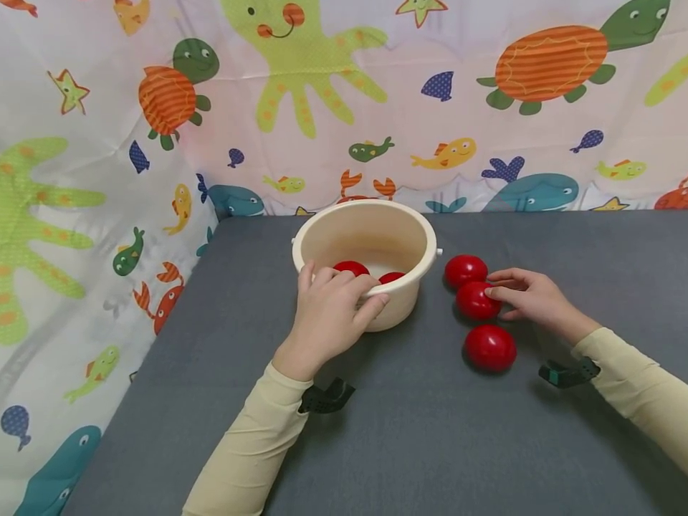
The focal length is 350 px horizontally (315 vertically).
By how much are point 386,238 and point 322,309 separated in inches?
10.21

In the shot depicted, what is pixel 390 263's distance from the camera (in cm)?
60.1

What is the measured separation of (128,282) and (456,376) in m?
0.503

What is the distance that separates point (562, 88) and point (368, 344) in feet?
1.708

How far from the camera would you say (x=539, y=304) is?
0.426 metres

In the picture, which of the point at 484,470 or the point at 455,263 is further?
the point at 455,263

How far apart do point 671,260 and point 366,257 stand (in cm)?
51.8

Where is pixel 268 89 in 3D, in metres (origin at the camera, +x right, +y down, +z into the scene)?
(-0.123, -0.306, 0.575)

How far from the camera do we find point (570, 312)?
41.0 centimetres

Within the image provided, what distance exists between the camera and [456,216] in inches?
27.96

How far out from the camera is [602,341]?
0.369 metres

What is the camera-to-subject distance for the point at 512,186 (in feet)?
2.133

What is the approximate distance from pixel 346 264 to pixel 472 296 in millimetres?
206

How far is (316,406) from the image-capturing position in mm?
373

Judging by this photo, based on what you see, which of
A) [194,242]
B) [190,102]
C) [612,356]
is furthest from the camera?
[194,242]

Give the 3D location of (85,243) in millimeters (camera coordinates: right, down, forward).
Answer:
(-331, -21, 465)

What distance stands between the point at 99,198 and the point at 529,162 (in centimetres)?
67.7

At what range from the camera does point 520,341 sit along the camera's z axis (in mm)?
503

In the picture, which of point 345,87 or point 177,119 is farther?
point 177,119

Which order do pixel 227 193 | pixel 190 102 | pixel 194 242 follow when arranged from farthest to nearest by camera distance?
pixel 227 193 > pixel 194 242 > pixel 190 102

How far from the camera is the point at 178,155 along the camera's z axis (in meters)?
0.633

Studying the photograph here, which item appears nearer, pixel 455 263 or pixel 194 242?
pixel 455 263

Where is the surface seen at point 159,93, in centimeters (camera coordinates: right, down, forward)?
(-29.7, -29.5, 57.8)
